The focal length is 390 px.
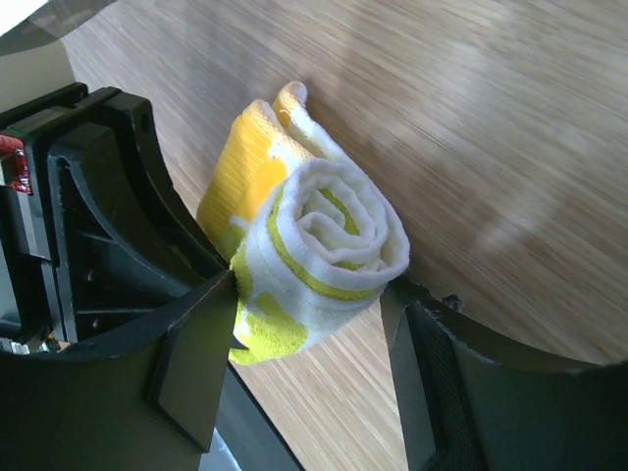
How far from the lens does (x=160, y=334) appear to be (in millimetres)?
84

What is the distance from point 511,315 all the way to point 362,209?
5.7cm

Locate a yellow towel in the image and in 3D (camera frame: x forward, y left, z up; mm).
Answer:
[329,231], at (123, -4, 1)

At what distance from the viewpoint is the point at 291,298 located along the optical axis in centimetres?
12.5

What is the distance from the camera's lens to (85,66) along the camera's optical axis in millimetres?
355

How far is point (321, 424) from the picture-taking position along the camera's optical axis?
0.226 metres

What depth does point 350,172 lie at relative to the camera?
0.436ft

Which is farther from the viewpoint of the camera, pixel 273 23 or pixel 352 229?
pixel 273 23

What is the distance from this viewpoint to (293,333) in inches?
5.45

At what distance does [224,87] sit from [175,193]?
0.063 m

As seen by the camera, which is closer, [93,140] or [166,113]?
[93,140]

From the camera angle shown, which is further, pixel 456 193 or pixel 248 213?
pixel 248 213

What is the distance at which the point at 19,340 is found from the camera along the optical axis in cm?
14.8

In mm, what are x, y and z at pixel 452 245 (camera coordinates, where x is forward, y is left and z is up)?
(126, -45, -4)

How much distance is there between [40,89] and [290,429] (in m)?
0.235

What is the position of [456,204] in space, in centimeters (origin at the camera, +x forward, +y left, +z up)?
(12.1, -4.5, 1.0)

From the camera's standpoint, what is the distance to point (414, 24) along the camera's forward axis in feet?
0.372

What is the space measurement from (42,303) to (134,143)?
7.6cm
